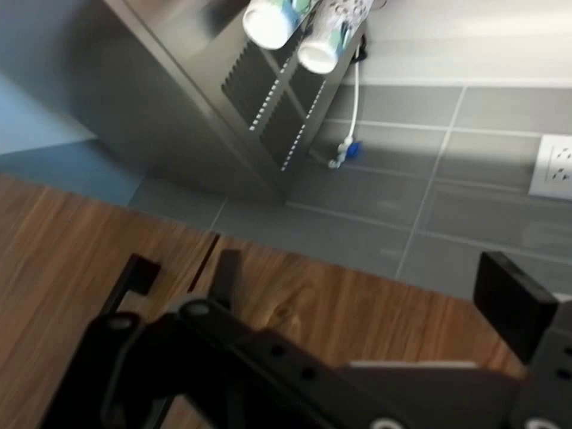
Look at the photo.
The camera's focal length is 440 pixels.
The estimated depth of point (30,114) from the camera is 84.5 centimeters.
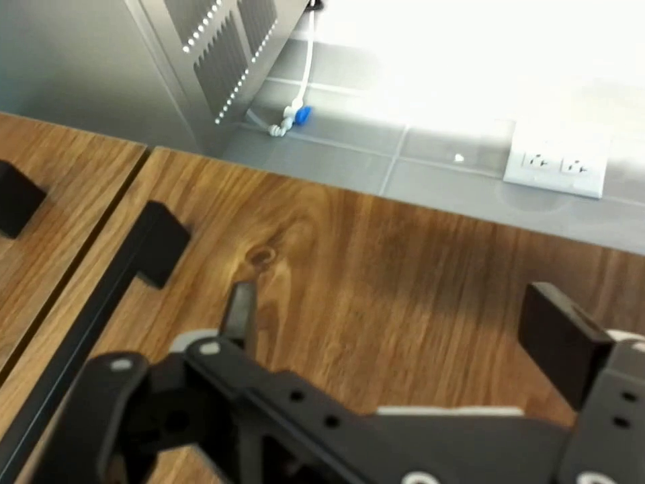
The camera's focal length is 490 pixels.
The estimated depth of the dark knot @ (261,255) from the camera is 25.4 centimeters.
